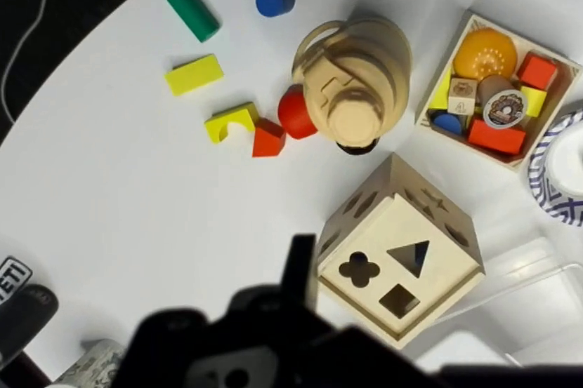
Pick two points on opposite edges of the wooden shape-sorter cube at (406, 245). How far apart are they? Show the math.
Physical size ≈ 18.3 cm
Edge pixels: (350, 308), (449, 200)
Apparent size = sqrt((449 - 350)^2 + (308 - 200)^2) = 147 px
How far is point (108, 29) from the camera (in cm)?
65.3
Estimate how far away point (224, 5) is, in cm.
62.5
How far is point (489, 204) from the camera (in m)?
0.67
